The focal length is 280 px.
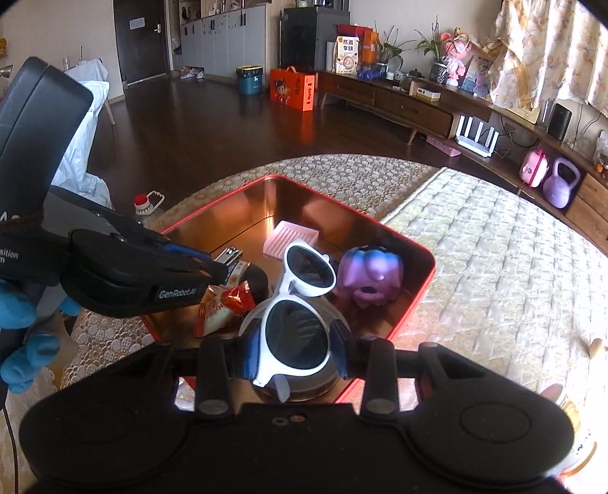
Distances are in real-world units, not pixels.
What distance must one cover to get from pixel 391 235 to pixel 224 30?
3.594 metres

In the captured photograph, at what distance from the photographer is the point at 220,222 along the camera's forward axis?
260 mm

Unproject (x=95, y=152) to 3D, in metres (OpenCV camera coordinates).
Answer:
(-1.624, -0.860, 1.717)

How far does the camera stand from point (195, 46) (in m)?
3.045

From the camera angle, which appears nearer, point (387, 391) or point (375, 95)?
point (387, 391)

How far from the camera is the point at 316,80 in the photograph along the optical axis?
1.924 metres

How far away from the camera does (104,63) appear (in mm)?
2357

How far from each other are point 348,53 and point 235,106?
1079 millimetres

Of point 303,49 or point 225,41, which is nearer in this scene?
point 303,49

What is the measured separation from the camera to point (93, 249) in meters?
0.083

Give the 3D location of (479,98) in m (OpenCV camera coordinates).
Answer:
(1.105, -0.984, 1.256)

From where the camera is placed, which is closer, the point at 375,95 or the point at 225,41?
the point at 375,95

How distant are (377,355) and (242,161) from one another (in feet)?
4.992

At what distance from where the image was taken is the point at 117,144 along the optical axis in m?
1.768

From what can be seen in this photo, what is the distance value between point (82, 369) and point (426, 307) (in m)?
0.321

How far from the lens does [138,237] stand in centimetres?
13.4

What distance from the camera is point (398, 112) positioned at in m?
1.591

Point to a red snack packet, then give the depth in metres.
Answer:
(228, 304), 0.203 metres
